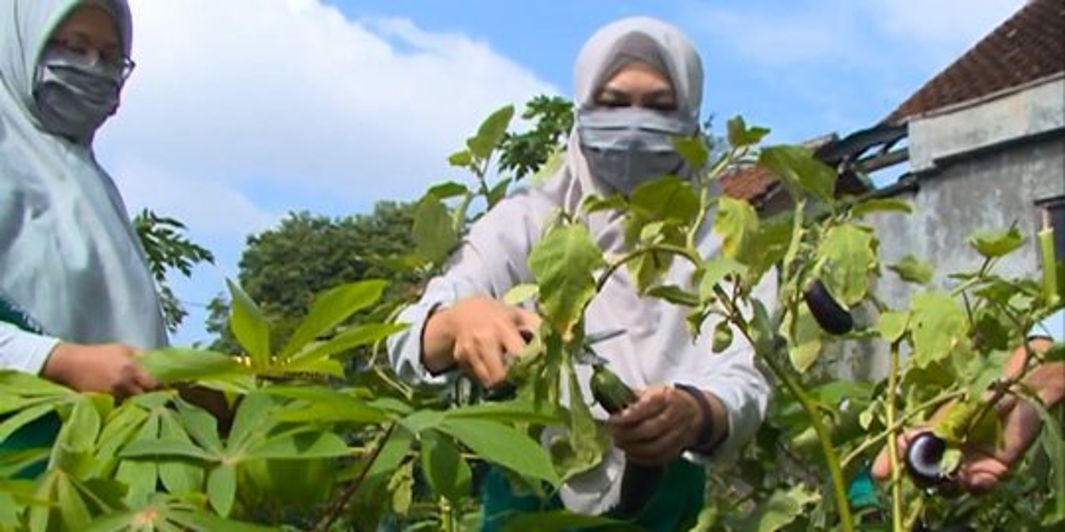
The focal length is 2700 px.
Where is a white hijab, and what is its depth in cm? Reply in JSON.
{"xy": [620, 294], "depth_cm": 359.0}
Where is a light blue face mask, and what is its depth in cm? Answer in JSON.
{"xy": [630, 144], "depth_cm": 352.8}
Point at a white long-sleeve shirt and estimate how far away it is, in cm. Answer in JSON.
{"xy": [610, 308], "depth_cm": 358.0}
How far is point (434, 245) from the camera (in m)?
3.66
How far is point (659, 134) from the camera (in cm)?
352.8
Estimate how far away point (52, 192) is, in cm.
374.3
